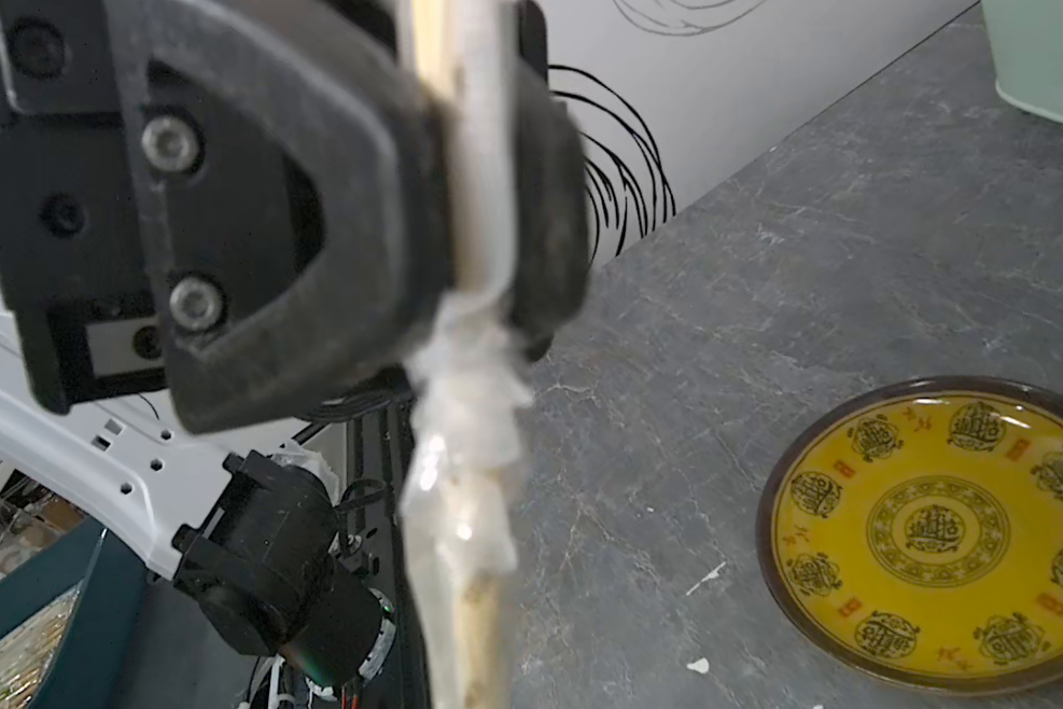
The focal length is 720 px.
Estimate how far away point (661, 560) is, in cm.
40.1
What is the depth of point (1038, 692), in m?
0.27
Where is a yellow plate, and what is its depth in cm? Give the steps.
Pixel: (961, 517)
Edge pixels: (961, 377), (961, 693)
Size in the image = 693 − 377 = 316 px
Actual size ≈ 14.2 cm
Depth = focal length × actual size ÷ size in the image = 720 × 14.2 ÷ 316 = 32.4 cm
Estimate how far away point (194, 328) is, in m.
0.10
